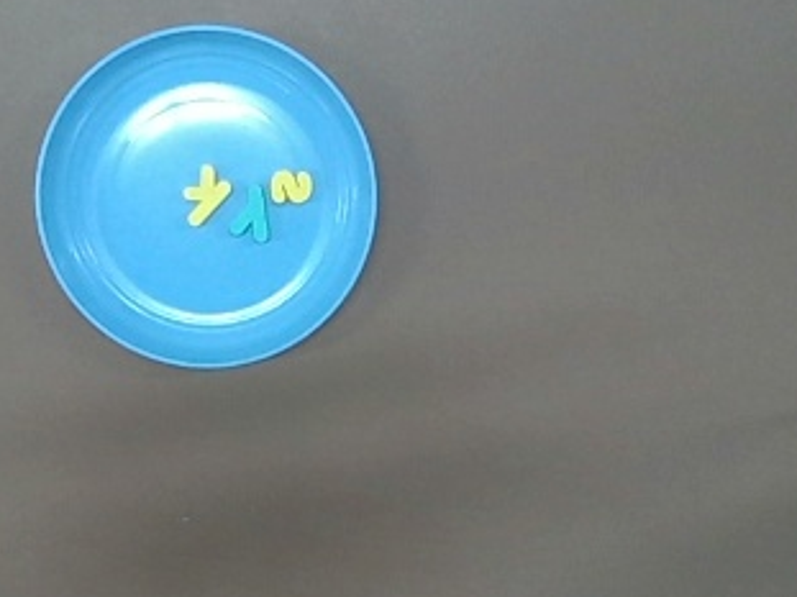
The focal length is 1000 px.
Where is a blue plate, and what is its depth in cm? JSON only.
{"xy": [206, 167], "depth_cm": 59.1}
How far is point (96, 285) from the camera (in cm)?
59.5
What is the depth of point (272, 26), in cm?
58.3
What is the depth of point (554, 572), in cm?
64.4
